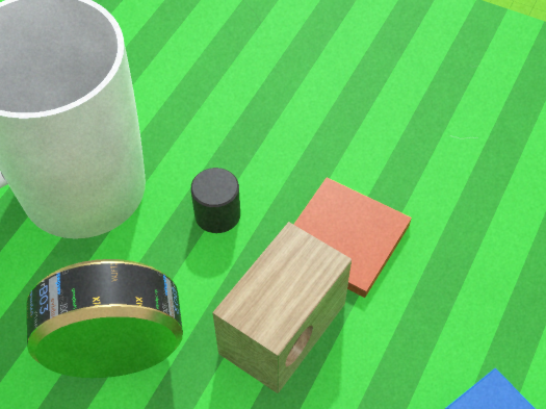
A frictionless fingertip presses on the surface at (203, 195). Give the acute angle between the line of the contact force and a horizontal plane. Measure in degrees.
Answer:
Around 89°
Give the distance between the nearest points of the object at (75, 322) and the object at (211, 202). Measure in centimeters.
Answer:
Around 6.5 centimetres
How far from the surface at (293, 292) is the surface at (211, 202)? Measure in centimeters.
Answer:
Around 9.4 centimetres
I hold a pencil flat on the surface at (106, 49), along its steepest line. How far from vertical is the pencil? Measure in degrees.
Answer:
Around 1°
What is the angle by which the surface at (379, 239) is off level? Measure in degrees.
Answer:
Around 0°
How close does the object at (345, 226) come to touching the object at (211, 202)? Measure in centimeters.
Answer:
Around 3.5 centimetres
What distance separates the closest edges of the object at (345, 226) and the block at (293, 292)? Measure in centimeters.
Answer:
Around 0.7 centimetres
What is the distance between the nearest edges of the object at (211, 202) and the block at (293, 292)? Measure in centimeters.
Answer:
Around 4.7 centimetres
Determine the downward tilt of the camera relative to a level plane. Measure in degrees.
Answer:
Around 56°
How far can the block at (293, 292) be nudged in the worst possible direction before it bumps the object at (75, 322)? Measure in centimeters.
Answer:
Around 1.8 centimetres
